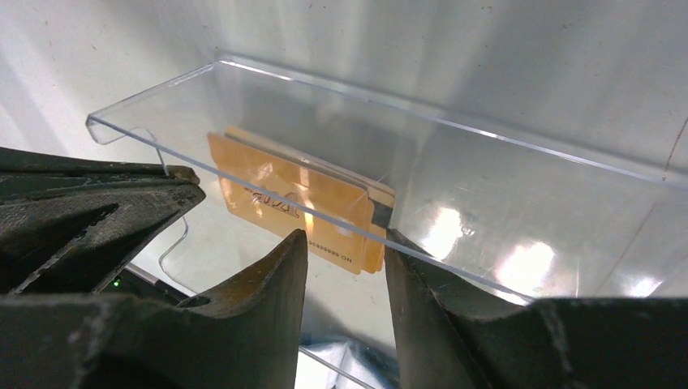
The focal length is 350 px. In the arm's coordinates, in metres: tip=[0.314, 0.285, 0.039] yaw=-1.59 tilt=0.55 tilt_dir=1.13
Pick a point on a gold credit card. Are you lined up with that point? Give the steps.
Gold credit card: pixel (325, 188)
Going straight down, the gripper lands at: (349, 231)
Error right in the image ≈ -0.013 m
Error up in the image ≈ 0.017 m
Image right, in the arm's axes = (cos(yaw), sin(yaw)) = (cos(-1.59), sin(-1.59)) = (-0.019, -1.000)
Image up, in the arm's axes = (-sin(yaw), cos(yaw)) = (1.000, -0.019)
Move = error right × image right + error up × image up = -0.013 × (-0.019, -1.000) + 0.017 × (1.000, -0.019) = (0.017, 0.013) m
Target = tip + move = (0.314, 0.285) + (0.017, 0.013) = (0.331, 0.298) m
Distance to move = √(0.017² + 0.013²) = 0.021 m
Lined up (within 0.02 m)? 0.021 ≥ 0.02, so no
